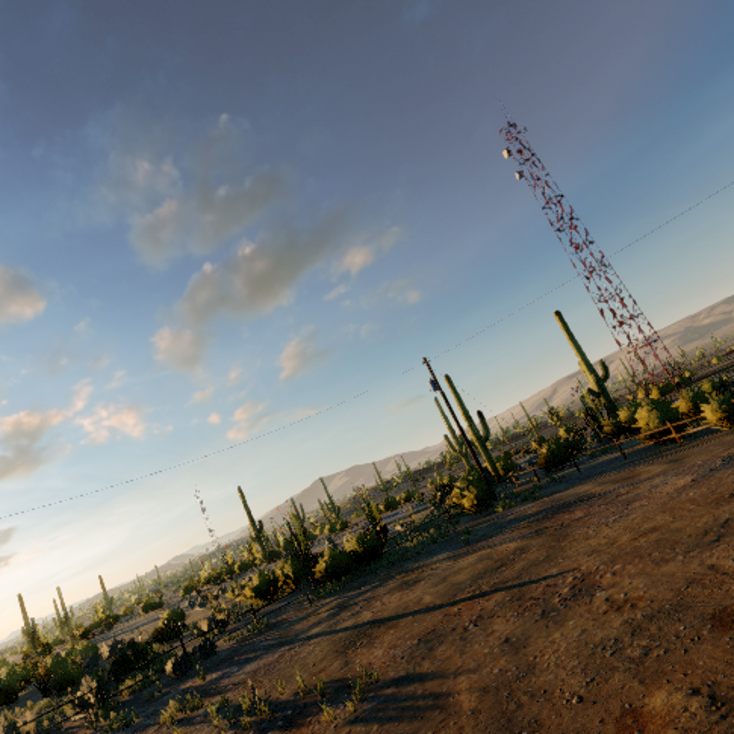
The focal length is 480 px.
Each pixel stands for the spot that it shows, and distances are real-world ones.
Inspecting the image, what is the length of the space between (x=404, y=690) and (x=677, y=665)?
154 inches

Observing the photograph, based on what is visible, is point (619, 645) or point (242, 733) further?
point (242, 733)

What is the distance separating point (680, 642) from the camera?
5449 mm

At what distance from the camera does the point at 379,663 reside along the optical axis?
28.8 feet

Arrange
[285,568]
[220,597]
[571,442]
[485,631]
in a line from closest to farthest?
[485,631] → [285,568] → [571,442] → [220,597]

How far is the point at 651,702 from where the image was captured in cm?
463

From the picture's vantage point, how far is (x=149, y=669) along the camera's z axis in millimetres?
17533

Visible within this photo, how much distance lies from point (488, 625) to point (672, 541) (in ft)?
11.7

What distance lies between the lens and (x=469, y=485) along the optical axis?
26.9 metres

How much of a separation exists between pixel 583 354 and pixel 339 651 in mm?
28333

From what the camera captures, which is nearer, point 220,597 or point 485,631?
point 485,631

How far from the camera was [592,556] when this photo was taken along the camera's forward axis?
32.1ft

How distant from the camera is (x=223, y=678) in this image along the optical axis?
12505mm

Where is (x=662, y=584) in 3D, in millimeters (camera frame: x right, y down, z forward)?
(4287, 3236, 7081)

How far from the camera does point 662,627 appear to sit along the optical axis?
589 centimetres

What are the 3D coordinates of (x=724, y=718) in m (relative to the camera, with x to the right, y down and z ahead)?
(3.00, 2.99, 4.04)

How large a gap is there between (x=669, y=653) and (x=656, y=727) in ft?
4.25

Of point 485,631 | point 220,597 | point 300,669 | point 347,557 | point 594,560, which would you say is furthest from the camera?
point 220,597

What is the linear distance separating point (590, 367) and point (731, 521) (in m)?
26.5

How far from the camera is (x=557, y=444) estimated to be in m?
32.6

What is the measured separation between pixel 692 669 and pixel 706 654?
28 cm

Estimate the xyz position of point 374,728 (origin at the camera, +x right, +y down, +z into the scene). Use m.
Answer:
(0.09, 5.03, 6.38)

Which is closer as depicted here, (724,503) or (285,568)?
(724,503)
